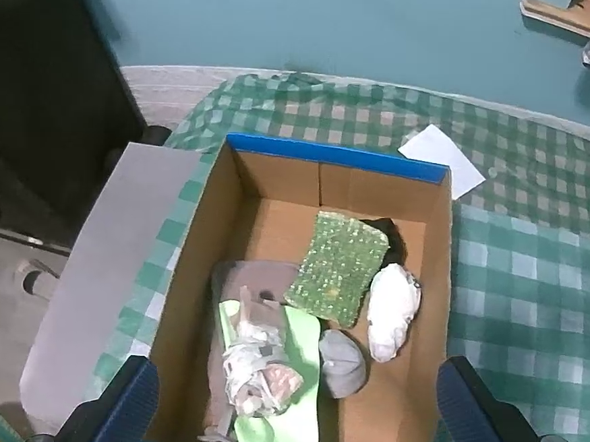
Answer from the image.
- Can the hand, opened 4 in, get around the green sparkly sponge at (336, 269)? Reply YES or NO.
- YES
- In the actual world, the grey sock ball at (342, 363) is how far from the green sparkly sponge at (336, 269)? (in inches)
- Around 3.8 in, point to point.
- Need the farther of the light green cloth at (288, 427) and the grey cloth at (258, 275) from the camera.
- It would be the grey cloth.
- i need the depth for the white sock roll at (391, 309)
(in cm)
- It's 38.9 cm away.
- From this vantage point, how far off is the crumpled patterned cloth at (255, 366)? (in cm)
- Approximately 31.8 cm.
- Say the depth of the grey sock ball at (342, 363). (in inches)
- The camera is 14.4 in from the grey sock ball at (342, 363).
